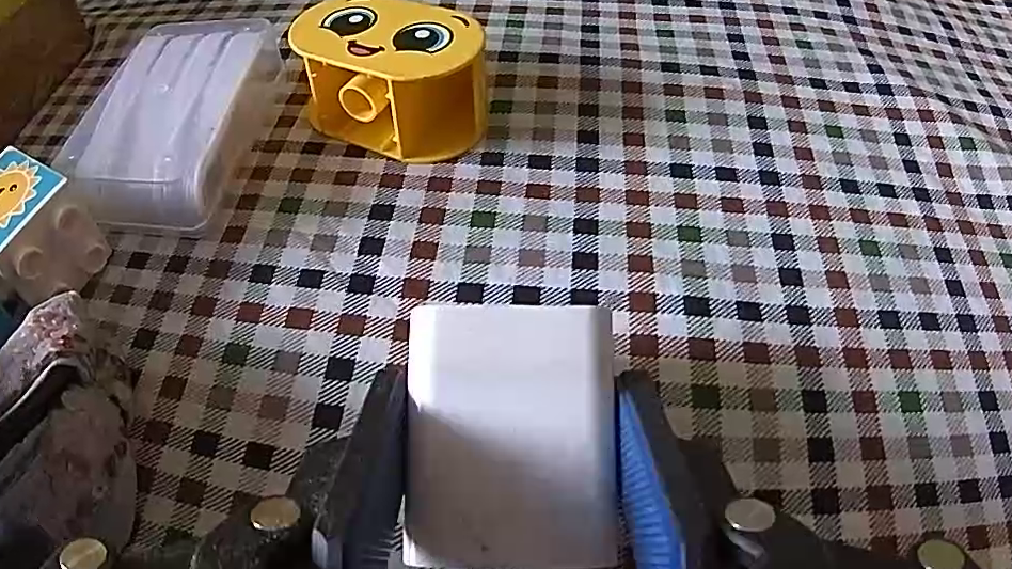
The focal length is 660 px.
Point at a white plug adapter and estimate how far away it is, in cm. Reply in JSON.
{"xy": [510, 436], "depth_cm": 10.5}
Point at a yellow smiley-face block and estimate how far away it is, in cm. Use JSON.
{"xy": [393, 89], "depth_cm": 16.9}
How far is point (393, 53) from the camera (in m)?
0.173
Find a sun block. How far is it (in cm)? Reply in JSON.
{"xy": [14, 211], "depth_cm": 13.6}
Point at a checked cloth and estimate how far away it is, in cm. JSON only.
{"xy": [873, 286], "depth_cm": 15.5}
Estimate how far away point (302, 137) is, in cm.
19.7
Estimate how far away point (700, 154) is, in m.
0.189
